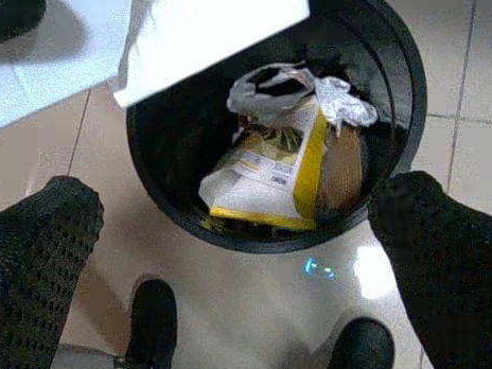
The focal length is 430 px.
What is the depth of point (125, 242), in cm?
65.7
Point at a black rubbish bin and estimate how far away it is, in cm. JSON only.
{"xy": [180, 129], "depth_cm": 48.1}
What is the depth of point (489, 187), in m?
0.532
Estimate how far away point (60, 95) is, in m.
0.129
